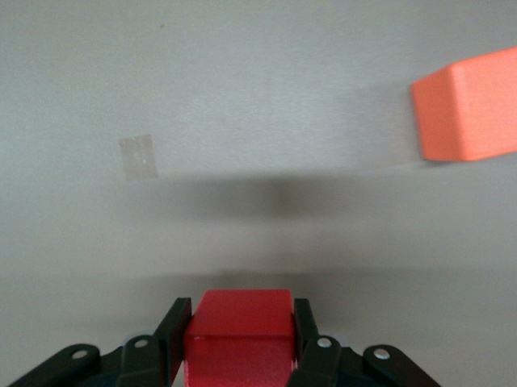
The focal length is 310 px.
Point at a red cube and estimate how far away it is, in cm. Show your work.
Position in the image: (238, 332)
Edge pixels: (183, 338), (295, 338)
Size in the image = 295 - 183 = 112 px
Physical size ~ 4.7 cm
Distance = focal length * physical size / size in the image = 310 * 4.7 / 112 = 13.0 cm
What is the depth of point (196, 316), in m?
0.146
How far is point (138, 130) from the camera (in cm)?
20.8
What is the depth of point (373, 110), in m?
0.198
